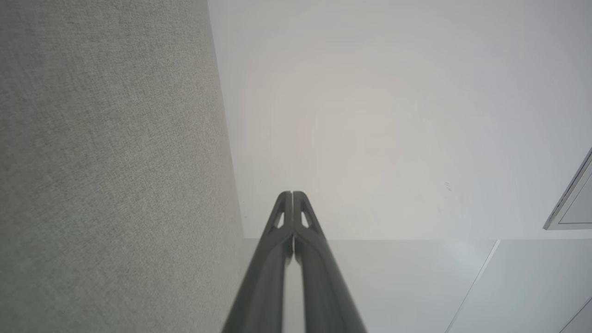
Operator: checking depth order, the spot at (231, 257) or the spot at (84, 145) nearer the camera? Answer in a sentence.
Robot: In this photo, of the spot at (231, 257) and the spot at (84, 145), the one closer to the camera is the spot at (84, 145).
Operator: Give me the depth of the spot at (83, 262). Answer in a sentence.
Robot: The z-distance from the camera to the spot at (83, 262) is 14.0 centimeters.
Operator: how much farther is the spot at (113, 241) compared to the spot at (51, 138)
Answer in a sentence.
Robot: From the camera, the spot at (113, 241) is more distant than the spot at (51, 138) by 4.1 centimeters.
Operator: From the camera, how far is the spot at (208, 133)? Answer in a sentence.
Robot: Measured from the camera, the spot at (208, 133) is 32.3 centimeters away.
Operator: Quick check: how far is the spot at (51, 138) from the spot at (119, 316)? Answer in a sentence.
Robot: The straight-line distance between the spot at (51, 138) and the spot at (119, 316) is 14.3 centimeters.
